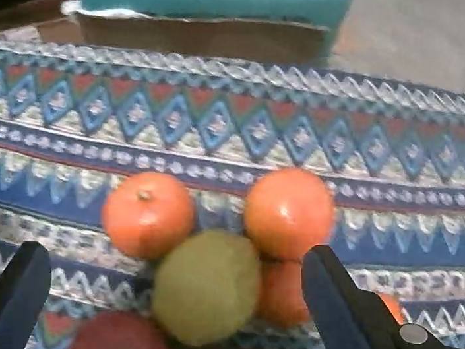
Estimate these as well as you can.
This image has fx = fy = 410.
Prompt: Does the yellow fruit @ column 208, row 283 measure less than 14 cm from side to side?
(A) Yes
(B) No
Response: A

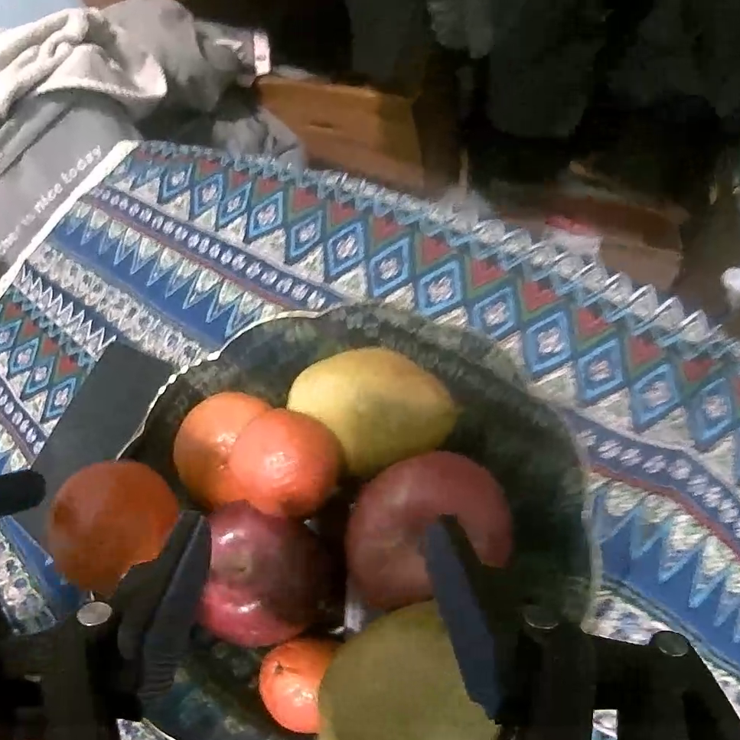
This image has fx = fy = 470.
Prompt: Does the small orange @ column 287, row 458 measure less than 9 cm from side to side?
(A) Yes
(B) No
Response: A

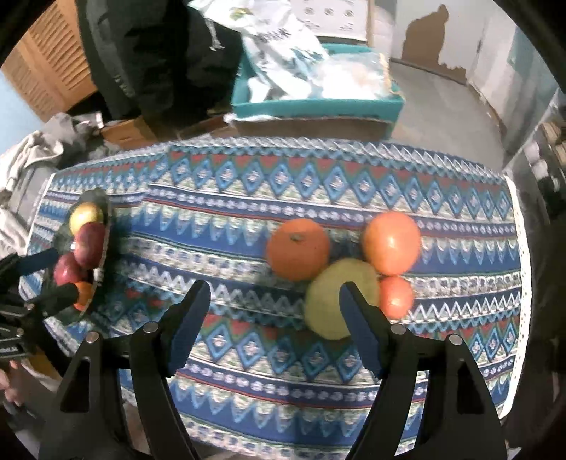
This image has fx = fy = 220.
Prompt: Does the smaller orange fruit @ column 297, row 249 measure less than 15 cm from side to side?
(A) No
(B) Yes
Response: B

